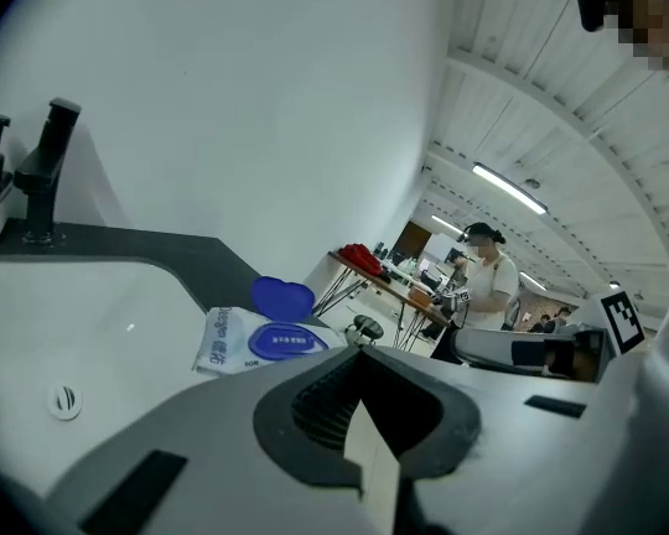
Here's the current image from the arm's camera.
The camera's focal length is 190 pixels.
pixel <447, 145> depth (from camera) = 2.27 m
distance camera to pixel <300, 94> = 0.40 m
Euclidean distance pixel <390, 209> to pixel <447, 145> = 1.49 m
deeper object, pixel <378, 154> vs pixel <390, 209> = pixel <390, 209>
